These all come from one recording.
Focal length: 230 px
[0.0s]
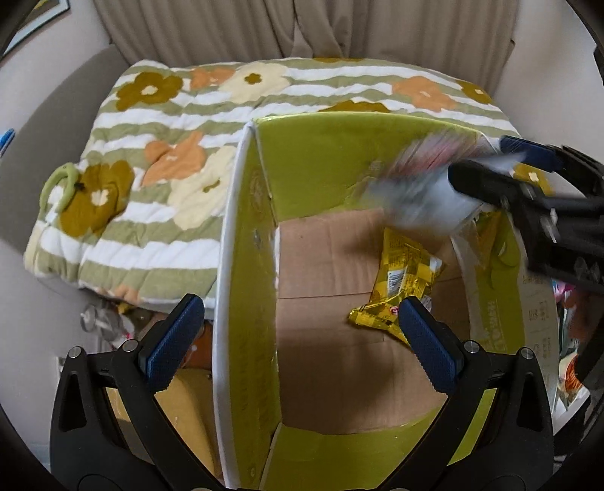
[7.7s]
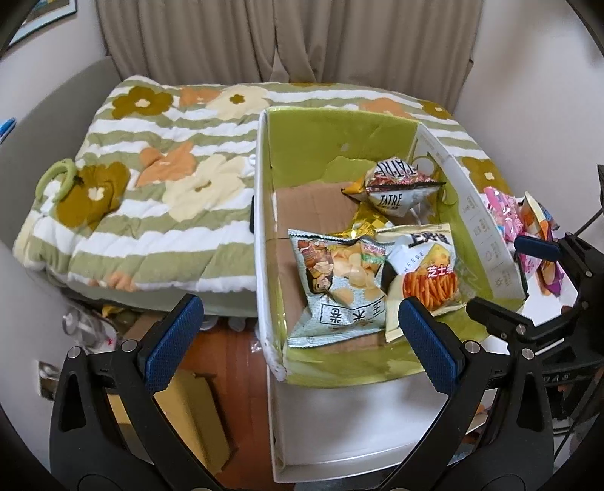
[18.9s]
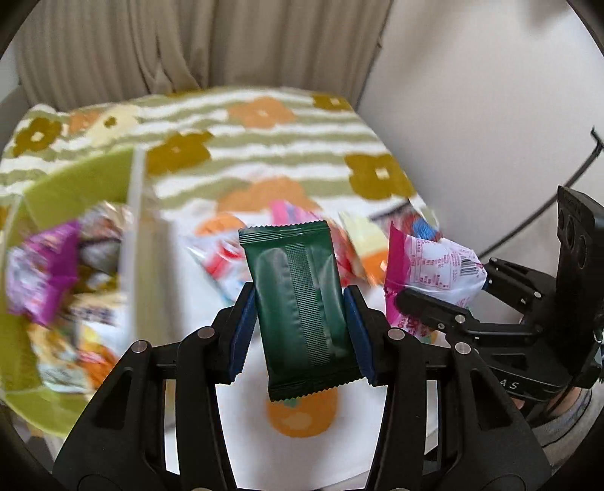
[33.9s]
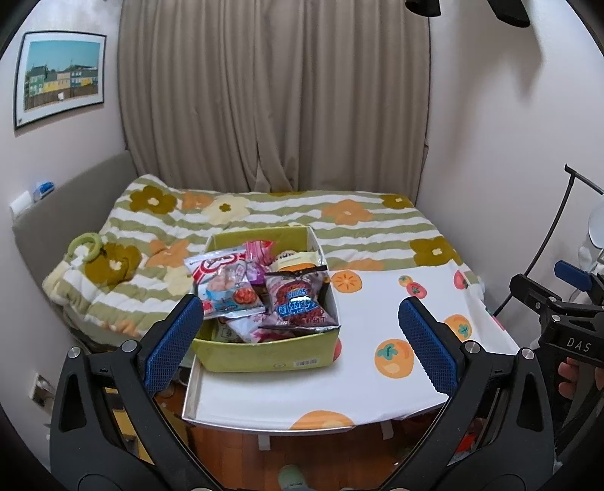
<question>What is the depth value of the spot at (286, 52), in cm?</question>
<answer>115.0 cm</answer>
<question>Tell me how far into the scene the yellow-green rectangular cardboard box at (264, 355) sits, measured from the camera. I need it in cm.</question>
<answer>32.9 cm</answer>
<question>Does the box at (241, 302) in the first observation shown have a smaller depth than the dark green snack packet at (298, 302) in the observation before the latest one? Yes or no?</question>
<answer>No</answer>
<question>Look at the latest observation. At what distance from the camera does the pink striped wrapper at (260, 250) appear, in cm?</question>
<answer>51.5 cm</answer>
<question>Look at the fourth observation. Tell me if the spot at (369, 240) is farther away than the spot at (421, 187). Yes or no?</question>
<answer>No</answer>
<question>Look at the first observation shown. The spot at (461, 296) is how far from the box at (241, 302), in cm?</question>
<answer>24.2 cm</answer>
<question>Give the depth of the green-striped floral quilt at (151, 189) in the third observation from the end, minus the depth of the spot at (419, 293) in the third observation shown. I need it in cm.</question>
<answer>44.3 cm</answer>
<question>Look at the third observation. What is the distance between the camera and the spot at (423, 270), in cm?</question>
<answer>15.7 cm</answer>
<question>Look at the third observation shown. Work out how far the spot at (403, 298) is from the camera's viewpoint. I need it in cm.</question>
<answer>17.0 cm</answer>
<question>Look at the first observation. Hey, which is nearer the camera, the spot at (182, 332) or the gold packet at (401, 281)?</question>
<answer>The spot at (182, 332)</answer>
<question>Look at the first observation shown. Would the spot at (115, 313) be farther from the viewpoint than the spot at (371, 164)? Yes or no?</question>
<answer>Yes</answer>
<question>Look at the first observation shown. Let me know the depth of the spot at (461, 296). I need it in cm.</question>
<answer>22.1 cm</answer>
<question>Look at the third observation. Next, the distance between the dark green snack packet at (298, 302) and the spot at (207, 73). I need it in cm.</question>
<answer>136.4 cm</answer>
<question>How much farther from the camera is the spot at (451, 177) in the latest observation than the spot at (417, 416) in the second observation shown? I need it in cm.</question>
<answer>105.5 cm</answer>
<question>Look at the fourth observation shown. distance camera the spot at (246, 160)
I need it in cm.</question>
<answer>151.6 cm</answer>
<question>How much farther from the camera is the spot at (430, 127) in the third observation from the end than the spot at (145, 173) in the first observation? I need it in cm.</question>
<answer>35.8 cm</answer>
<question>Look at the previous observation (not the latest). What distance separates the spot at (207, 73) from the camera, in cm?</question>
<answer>98.7 cm</answer>
